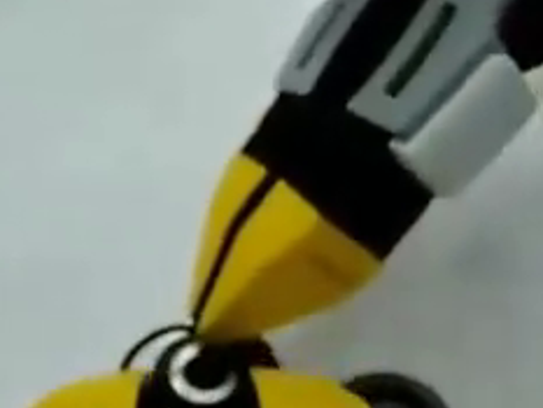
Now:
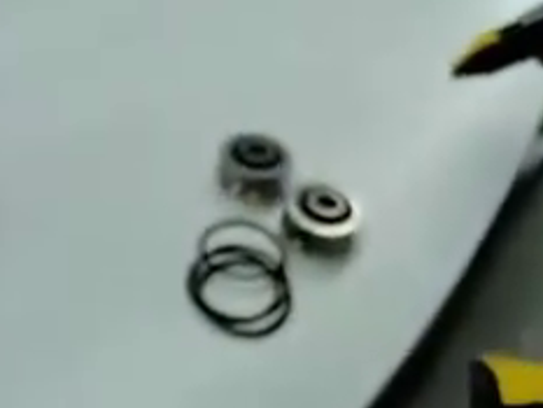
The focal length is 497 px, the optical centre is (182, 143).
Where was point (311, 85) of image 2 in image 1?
[219, 146]
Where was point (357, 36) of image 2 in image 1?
[246, 35]
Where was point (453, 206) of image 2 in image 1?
[522, 268]
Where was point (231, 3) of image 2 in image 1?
[61, 53]
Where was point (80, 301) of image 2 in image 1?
out of view
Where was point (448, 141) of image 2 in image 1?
hidden
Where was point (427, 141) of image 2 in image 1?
hidden
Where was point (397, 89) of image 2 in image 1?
hidden
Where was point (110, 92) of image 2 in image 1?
out of view
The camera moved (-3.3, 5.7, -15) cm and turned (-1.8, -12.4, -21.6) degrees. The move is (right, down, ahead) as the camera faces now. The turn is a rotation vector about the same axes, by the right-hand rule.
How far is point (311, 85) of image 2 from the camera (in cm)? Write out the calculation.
Same point in image 1: (219, 146)
Lens distortion: small
With the camera's turn undone = (219, 146) rotated by (1.8, 12.4, 21.6) degrees = (327, 165)
Shift in y = 165 - 85 = 80 px
Pixels from centre = 165 - 143 = 22 px
Depth = (focal length * move down - pixels from centre * move ahead) / shift = (497 * 5.7 - 22 * (-15)) / 80 = (2832.9 - (-330)) / 80 = 3162.9 / 80 = 39.5 cm
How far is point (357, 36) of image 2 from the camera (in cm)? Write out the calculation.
Same point in image 1: (246, 35)
Lens distortion: too large to triangulate
Depth ~ 47.6 cm
